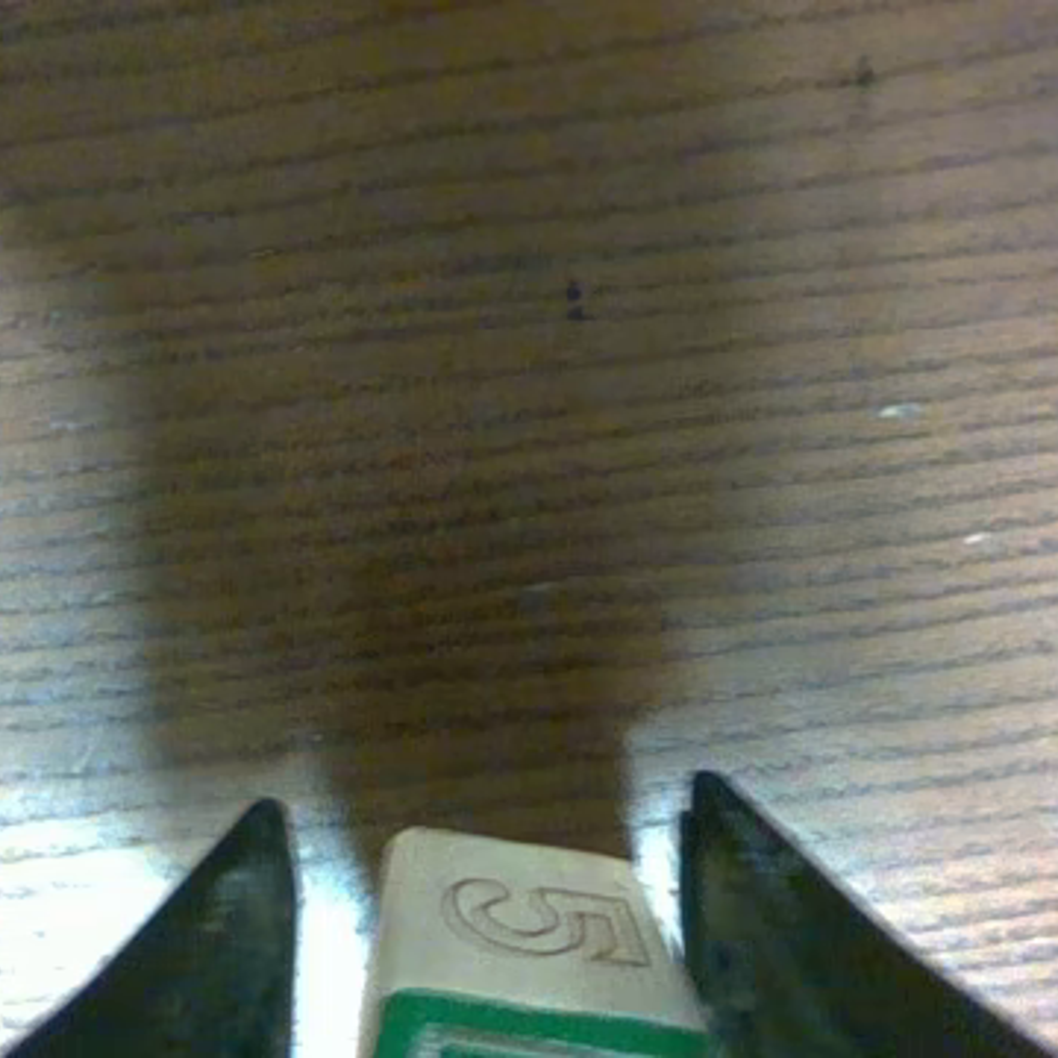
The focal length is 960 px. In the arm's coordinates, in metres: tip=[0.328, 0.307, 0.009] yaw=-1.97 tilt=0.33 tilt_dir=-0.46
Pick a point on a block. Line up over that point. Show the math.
Block: at (527, 971)
Spot straight below the gripper: (462, 875)
Error right in the picture: about 0.005 m
Error up in the picture: about -0.001 m
Picture right, in the arm's axes = (cos(yaw), sin(yaw)) = (cos(-1.97), sin(-1.97)) = (-0.389, -0.921)
Picture up, in the arm's axes = (-sin(yaw), cos(yaw)) = (0.921, -0.389)
Move = error right * picture right + error up * picture up = 0.005 * (-0.389, -0.921) + (-0.001) * (0.921, -0.389) = (-0.003, -0.004) m
New position = tip + move = (0.328, 0.307) + (-0.003, -0.004) = (0.325, 0.303) m
Distance to move = sqrt((-0.003)^2 + (-0.004)^2) = 0.005 m
Lined up before moving (within 0.02 m)? 0.005 < 0.02, so yes
